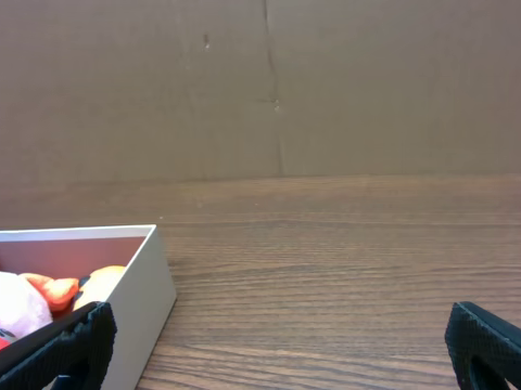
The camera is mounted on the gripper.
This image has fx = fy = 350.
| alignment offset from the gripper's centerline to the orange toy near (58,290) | left by 216 millimeters, down by 160 millimeters |
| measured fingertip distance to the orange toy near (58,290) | 335 millimeters |
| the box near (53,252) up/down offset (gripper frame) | down by 139 millimeters |
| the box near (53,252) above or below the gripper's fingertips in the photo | above |
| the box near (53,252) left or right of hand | left |
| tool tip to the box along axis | 236 millimeters |
